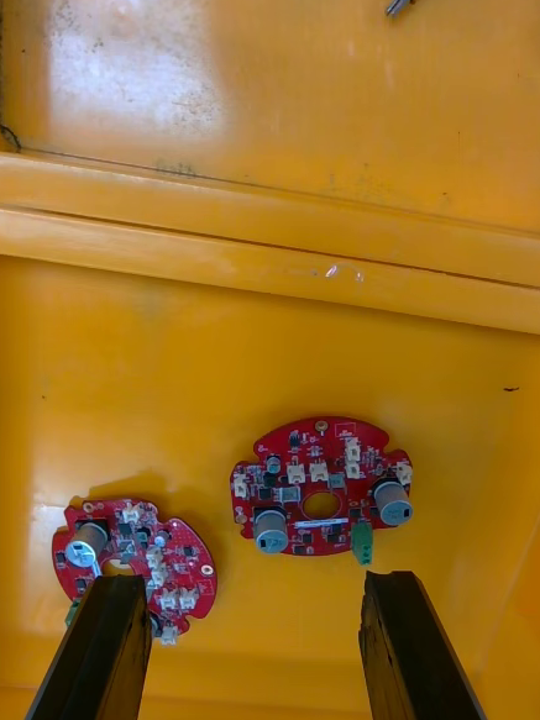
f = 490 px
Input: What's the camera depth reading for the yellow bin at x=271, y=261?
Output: 6.3 inches
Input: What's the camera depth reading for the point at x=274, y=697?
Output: 12.0 inches
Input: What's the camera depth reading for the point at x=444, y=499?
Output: 10.5 inches
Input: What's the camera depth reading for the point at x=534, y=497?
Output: 10.6 inches
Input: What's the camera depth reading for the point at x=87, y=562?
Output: 9.6 inches
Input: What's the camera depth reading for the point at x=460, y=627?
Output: 11.7 inches
